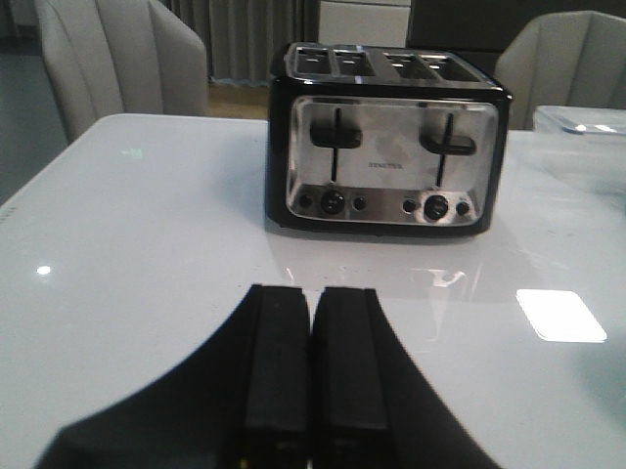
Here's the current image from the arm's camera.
> Quick one: depth of the surface at (x=568, y=212) (cm)? A rough figure will do.
Around 64 cm
> Quick one: depth of the surface at (x=9, y=254) (cm)? A rough figure will do.
Around 49 cm
> Quick one: depth of the surface at (x=118, y=334) (cm)? A rough figure will do.
Around 40 cm
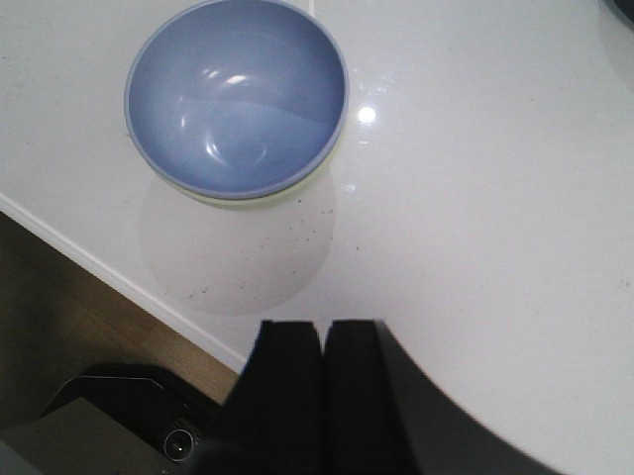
> Quick one: depth of the surface at (x=423, y=257) (cm)? A rough figure will do.
Around 33 cm
> Quick one: depth of the surface at (x=130, y=151) (cm)? A rough figure will do.
Around 36 cm
> Quick one: depth of the surface at (x=33, y=41) (cm)? A rough figure will do.
Around 40 cm
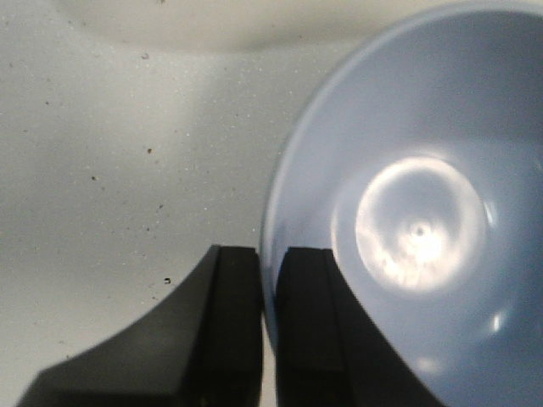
> Quick one: depth of the surface at (x=100, y=134) (cm)? A rough figure will do.
Around 17 cm
> Quick one: depth of the surface at (x=129, y=264) (cm)? A rough figure will do.
Around 17 cm
> Quick one: depth of the surface at (x=271, y=15) (cm)? A rough figure will do.
Around 17 cm
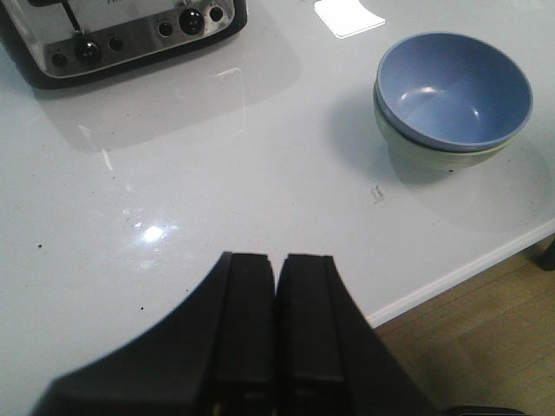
> Quick one: depth of the surface at (x=225, y=385) (cm)? A rough figure will do.
Around 7 cm
> Quick one: depth of the surface at (x=173, y=40) (cm)? A rough figure will do.
Around 48 cm
> Quick one: depth of the surface at (x=145, y=287) (cm)? A rough figure will do.
Around 36 cm
